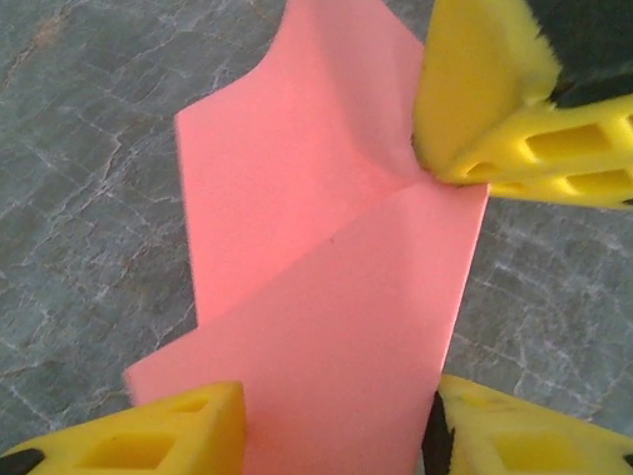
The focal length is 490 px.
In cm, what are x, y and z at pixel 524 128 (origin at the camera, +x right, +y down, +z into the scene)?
(2.8, -1.5, 6.5)

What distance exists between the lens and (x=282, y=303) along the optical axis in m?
0.151

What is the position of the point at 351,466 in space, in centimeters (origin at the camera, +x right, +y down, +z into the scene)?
(0.9, 5.9, 12.9)

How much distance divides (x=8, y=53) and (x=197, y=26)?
0.081 metres

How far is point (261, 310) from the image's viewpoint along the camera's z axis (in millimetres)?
150

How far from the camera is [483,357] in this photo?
14.1 cm

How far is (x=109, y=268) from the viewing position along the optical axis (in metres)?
0.161

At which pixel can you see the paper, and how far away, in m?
(305, 221), 0.161 m

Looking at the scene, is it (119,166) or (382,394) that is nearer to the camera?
(382,394)

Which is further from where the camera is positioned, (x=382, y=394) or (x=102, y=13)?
(x=102, y=13)

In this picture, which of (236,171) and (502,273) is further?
(236,171)

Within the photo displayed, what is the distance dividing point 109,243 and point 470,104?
0.433 ft

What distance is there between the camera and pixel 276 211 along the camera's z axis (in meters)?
0.163

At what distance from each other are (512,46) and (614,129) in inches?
0.68

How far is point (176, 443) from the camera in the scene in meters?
0.070

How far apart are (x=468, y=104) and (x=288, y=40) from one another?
139 mm

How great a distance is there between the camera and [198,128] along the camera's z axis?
182 millimetres

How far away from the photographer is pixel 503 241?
0.509 feet
